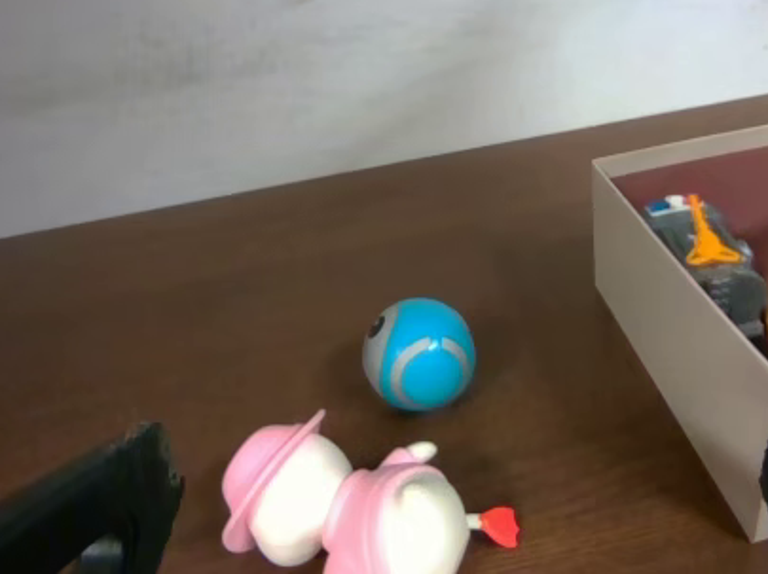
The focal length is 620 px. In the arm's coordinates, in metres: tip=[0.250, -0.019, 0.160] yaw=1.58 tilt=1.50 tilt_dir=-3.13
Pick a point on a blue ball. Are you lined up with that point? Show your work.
Blue ball: pixel (421, 358)
Spot straight below the gripper: below the picture
Offset right in the picture ≈ -0.041 m
Offset up in the picture ≈ 0.165 m
Picture right, in the arm's axes = (cos(yaw), sin(yaw)) = (cos(1.58), sin(1.58)) = (-0.009, 1.000)
Picture up, in the arm's axes = (-sin(yaw), cos(yaw)) = (-1.000, -0.009)
Move = offset right * picture right + offset up * picture up = -0.041 * (-0.009, 1.000) + 0.165 * (-1.000, -0.009) = (-0.165, -0.042) m
New position = tip + move = (0.250, -0.019) + (-0.165, -0.042) = (0.085, -0.061) m
Distance to move = sqrt((-0.165)^2 + (-0.042)^2) = 0.170 m
Lined up (within 0.02 m)? 0.170 >= 0.02, so no
